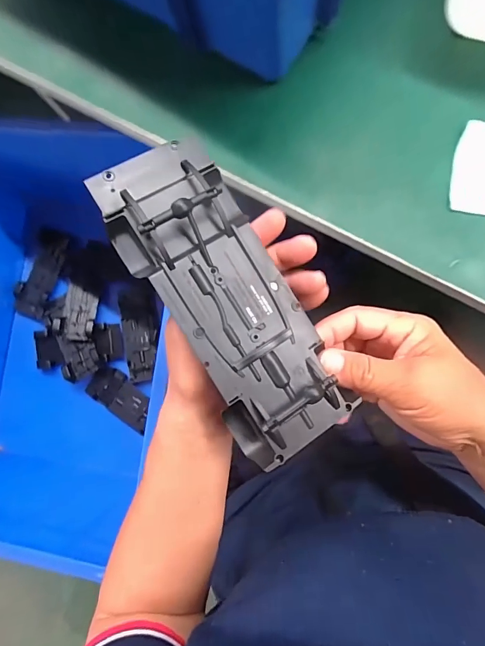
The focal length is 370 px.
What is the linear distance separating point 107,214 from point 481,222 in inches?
10.42

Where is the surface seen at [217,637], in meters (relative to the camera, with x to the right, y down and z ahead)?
(-0.013, 0.163, 0.191)

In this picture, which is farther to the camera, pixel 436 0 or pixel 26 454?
pixel 26 454

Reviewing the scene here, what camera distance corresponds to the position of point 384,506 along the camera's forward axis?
30.9 cm

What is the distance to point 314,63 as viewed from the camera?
0.321 metres

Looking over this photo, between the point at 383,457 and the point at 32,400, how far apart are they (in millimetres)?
793

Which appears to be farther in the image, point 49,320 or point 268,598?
point 49,320

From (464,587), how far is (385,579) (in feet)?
0.135

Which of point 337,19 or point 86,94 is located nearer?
point 337,19

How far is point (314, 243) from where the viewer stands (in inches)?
9.32

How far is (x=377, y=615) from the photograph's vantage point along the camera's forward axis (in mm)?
192

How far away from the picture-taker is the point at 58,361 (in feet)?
2.571

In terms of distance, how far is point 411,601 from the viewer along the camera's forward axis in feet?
0.653

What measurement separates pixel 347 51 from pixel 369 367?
0.272 metres

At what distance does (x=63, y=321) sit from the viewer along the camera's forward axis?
761mm

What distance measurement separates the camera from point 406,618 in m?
0.191

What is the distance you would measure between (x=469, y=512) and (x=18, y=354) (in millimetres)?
882

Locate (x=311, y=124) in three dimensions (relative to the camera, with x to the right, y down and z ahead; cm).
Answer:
(6.0, -17.2, 32.0)

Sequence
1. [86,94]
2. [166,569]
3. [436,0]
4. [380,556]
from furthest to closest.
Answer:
[86,94], [436,0], [166,569], [380,556]

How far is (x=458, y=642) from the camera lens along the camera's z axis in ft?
0.583

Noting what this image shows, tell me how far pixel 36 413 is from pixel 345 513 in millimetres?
798

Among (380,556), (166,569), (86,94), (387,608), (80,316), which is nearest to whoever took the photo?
(387,608)

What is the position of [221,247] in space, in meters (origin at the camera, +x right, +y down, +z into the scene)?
(-0.012, -0.044, 0.216)
